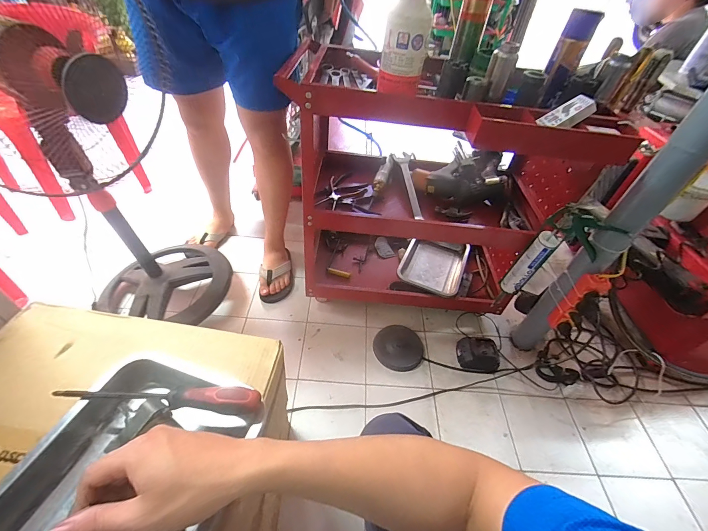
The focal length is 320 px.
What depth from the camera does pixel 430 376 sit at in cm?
96.2

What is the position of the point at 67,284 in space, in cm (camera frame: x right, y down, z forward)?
(-114.2, 7.5, 127.5)

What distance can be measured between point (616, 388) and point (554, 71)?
0.896 metres

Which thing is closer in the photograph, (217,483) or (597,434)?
(217,483)

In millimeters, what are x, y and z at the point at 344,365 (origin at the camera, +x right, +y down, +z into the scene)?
(-30, 301, 961)

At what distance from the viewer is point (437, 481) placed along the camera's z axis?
0.297m

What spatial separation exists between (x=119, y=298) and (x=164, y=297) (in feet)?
0.620

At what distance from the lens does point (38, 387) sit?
1.373ft

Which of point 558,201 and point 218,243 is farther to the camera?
point 218,243

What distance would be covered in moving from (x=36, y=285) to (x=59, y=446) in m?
1.198

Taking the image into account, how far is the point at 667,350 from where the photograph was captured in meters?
1.054

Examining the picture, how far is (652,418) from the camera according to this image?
35.06 inches

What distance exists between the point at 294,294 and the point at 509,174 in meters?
0.824

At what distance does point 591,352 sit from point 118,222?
143.5cm

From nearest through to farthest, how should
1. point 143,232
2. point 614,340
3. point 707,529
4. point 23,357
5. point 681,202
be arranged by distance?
point 23,357, point 707,529, point 681,202, point 614,340, point 143,232

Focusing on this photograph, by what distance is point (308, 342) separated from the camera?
39.72 inches

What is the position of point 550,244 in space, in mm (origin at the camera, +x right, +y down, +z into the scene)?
(488, -51, 794)

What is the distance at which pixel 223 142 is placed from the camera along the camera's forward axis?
1.015 m

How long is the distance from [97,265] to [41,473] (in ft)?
4.045

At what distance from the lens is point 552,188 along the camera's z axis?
0.859 metres

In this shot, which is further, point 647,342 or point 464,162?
point 647,342

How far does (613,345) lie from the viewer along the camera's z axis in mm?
1047

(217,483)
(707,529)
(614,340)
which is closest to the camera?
(217,483)
